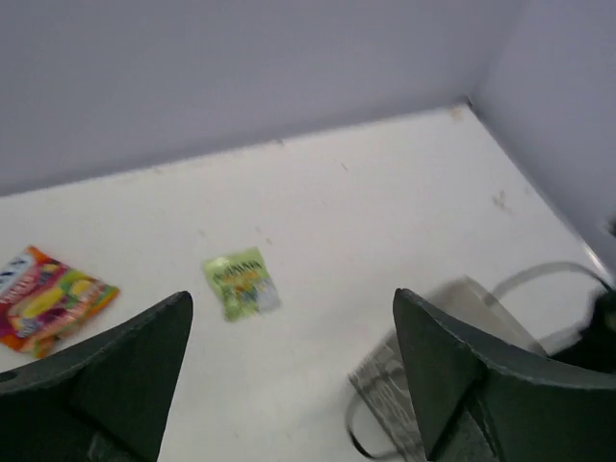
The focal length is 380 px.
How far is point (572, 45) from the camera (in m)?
0.670
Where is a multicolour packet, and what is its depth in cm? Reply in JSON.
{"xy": [48, 299], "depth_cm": 49.0}
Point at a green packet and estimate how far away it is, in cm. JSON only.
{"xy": [242, 281], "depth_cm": 55.8}
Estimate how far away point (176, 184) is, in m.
0.641
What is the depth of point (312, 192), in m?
0.661
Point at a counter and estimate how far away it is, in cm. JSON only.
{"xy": [385, 202], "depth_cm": 66.6}
